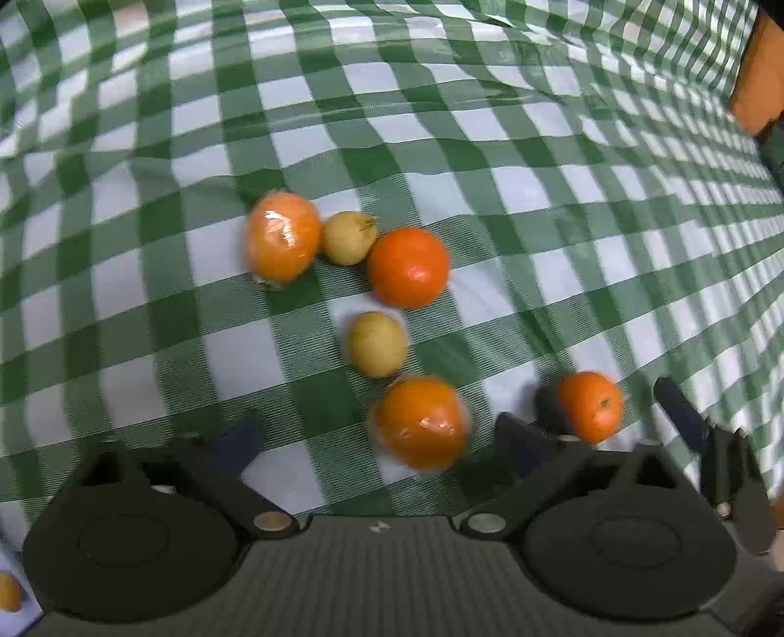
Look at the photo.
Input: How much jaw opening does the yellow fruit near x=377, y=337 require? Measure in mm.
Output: 25 mm
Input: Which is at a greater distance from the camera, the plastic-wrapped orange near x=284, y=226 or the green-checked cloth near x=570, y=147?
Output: The green-checked cloth
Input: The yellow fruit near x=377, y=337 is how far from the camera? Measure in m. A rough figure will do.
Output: 0.15 m
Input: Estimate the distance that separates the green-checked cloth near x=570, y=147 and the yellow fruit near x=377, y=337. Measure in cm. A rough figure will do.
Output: 21 cm
